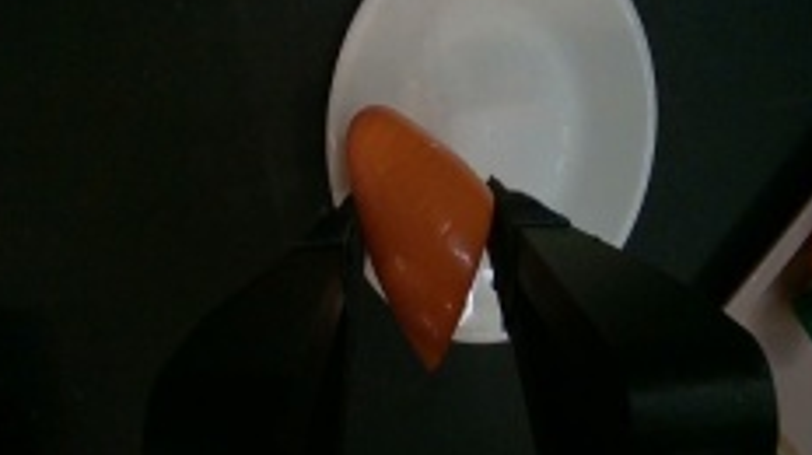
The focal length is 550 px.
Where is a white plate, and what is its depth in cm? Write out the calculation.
Pixel: (505, 36)
Opposite edges: (345, 44), (653, 91)
Size in the image = √((653 - 345)² + (91 - 44)²) = 312 px
Physical size ≈ 9.8 cm
Distance = focal length · physical size / size in the image = 550 · 9.8 / 312 = 17.3 cm
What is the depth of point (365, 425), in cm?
19.8
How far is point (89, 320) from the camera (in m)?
0.182
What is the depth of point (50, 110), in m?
0.171
